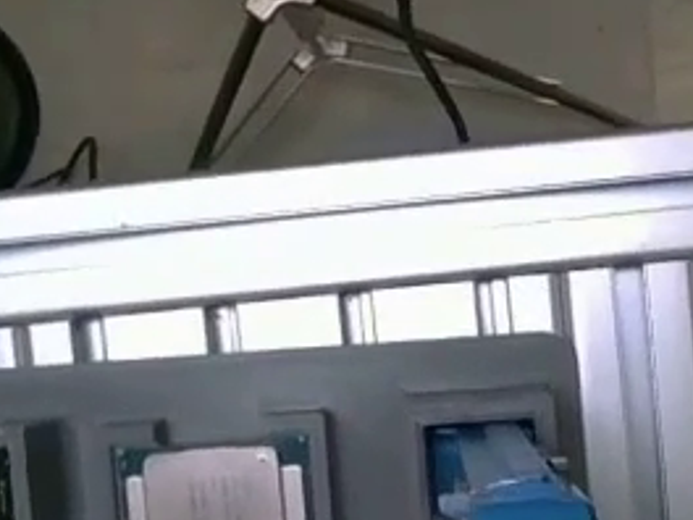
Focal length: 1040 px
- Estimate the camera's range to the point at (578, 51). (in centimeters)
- Around 111.7 centimeters.
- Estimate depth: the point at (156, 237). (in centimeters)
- Around 31.0 centimeters.
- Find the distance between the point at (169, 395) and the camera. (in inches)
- Approximately 11.7 inches.
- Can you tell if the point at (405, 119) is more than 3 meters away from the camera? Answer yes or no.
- no
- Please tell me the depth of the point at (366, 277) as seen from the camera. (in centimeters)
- I'd say 30.1 centimeters.
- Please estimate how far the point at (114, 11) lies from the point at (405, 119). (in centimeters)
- About 34.0 centimeters, straight-line.
